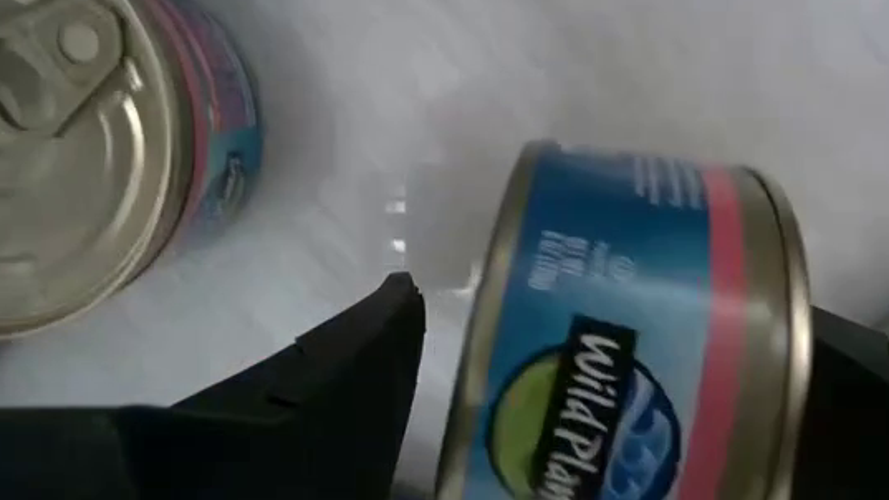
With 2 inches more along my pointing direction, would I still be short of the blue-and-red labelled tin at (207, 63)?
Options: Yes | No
No
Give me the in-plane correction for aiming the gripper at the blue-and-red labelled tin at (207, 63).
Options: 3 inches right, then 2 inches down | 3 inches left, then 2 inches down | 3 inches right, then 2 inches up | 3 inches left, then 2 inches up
3 inches left, then 2 inches up
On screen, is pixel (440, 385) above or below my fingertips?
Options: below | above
below
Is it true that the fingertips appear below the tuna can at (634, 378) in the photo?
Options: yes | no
no
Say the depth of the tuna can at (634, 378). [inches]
3 inches.
